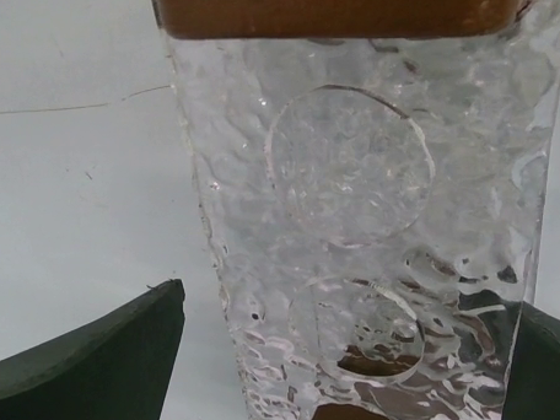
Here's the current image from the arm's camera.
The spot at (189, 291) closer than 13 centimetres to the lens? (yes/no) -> no
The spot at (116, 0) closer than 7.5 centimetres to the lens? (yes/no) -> no
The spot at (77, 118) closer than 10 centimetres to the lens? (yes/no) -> no
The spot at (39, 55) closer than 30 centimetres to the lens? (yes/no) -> yes
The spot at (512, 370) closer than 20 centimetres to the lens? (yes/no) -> yes
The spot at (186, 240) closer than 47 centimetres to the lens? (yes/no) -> yes
